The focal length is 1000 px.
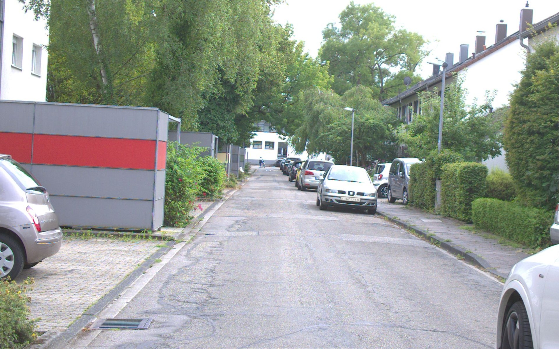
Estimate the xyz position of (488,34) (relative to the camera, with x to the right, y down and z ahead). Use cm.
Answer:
(1302, -840, 6165)

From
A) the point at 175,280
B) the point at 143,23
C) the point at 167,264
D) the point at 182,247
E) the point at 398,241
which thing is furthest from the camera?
the point at 143,23

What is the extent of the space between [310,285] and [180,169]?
9772mm

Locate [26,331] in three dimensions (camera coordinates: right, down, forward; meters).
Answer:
(-1.81, 1.15, 7.19)

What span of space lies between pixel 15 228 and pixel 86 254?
345cm

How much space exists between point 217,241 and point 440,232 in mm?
5845

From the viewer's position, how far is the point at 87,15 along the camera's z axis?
33043mm

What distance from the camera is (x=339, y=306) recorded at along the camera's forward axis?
1023 cm

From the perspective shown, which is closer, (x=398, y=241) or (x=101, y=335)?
(x=101, y=335)

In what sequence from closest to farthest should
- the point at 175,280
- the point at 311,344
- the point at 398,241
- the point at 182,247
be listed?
1. the point at 311,344
2. the point at 175,280
3. the point at 182,247
4. the point at 398,241

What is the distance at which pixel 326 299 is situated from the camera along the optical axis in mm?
10632

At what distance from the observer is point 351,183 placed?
30.1 m

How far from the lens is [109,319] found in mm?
9304

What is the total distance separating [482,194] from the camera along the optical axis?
25.1 metres

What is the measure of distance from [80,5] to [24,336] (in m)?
28.0

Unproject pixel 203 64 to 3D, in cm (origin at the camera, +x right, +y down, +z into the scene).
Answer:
(-260, -370, 3490)

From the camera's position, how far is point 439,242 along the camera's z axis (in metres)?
20.5

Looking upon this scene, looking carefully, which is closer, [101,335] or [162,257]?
[101,335]

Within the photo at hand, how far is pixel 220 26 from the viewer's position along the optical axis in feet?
104

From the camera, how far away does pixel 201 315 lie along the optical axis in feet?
31.4

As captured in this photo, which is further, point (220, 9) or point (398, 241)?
point (220, 9)

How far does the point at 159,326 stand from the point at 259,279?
3.54 m

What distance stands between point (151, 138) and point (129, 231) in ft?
5.59
